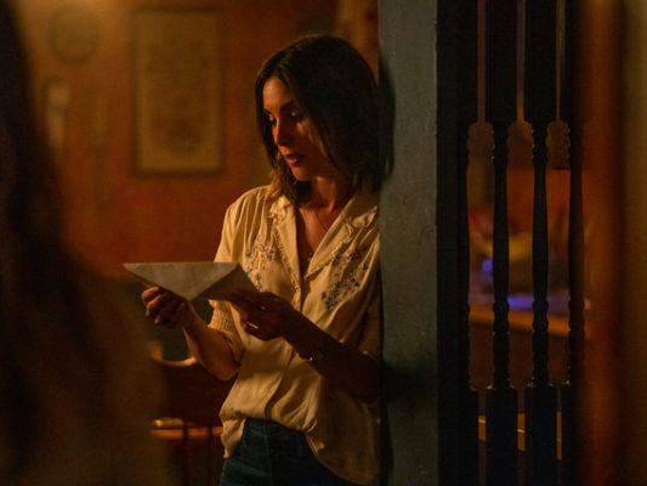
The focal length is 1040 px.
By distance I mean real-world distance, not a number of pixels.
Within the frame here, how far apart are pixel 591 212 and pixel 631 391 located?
0.39 meters

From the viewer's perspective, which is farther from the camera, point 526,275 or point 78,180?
point 526,275

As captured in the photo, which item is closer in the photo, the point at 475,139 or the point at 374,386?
the point at 374,386

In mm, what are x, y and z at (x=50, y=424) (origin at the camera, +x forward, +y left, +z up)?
(1058, 279, -185)

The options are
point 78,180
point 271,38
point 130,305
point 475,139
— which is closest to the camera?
point 130,305

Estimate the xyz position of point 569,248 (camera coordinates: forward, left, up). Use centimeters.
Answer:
(215, -51, -1)

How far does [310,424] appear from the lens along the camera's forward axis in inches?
77.2

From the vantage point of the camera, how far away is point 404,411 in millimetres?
2019

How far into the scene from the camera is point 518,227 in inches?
186

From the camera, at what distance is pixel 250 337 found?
2.12 m

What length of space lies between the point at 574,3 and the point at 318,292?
78 centimetres

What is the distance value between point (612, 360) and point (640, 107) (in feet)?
1.72

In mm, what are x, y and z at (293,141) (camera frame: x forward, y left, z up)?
(2039, 60, 199)

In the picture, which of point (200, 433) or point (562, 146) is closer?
point (562, 146)

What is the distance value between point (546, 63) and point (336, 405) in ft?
2.60

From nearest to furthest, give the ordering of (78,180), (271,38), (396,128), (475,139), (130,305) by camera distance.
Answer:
(130,305) → (396,128) → (78,180) → (271,38) → (475,139)

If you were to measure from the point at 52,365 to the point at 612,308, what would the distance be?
56.2 inches

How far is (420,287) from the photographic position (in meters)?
1.97

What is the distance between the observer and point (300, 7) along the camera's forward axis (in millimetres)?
3275

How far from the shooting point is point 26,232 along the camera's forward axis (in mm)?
1065

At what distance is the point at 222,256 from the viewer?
84.5 inches

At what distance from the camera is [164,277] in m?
1.86

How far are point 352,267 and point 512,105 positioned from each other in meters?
0.44
